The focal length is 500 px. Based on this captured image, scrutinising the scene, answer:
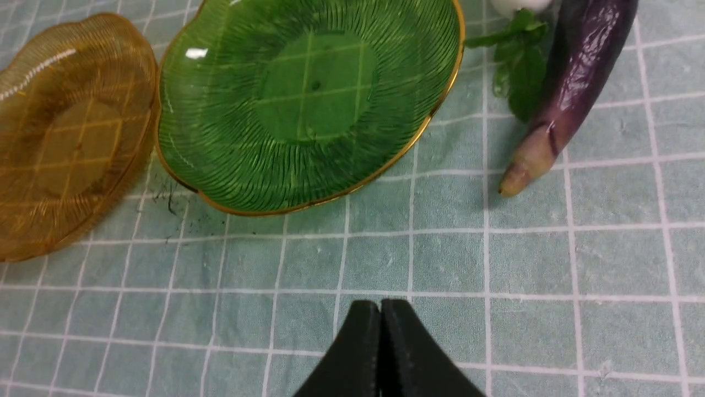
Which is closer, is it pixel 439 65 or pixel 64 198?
pixel 439 65

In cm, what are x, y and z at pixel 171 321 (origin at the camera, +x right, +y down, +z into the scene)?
(-14.1, 8.3, 36.9)

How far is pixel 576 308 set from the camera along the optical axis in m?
0.277

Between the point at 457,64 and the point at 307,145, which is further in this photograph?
the point at 307,145

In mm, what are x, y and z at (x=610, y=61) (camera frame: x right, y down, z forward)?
(147, -87, 298)

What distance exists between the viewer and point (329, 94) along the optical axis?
39.1 centimetres

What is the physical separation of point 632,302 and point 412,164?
15.5 cm

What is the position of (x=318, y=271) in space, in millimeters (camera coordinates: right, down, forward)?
(-30, 44, 340)

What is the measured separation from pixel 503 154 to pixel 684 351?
0.147 m

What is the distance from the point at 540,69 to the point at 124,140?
35.6 cm

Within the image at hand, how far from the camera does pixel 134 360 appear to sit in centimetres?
36.8

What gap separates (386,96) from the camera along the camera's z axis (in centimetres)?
36.9

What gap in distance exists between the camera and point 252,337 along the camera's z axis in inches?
13.42

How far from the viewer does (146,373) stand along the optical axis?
0.361 m

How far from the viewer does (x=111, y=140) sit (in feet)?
1.512

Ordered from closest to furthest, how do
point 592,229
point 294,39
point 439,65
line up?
point 592,229 → point 439,65 → point 294,39

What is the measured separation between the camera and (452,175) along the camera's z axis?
0.327 meters

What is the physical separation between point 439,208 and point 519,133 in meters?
0.071

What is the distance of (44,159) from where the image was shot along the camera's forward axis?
0.487 metres

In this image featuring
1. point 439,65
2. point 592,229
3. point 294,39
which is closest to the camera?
point 592,229

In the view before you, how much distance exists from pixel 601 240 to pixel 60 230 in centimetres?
42.5

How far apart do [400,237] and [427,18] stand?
16.5 centimetres

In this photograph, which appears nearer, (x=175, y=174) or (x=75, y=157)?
(x=175, y=174)
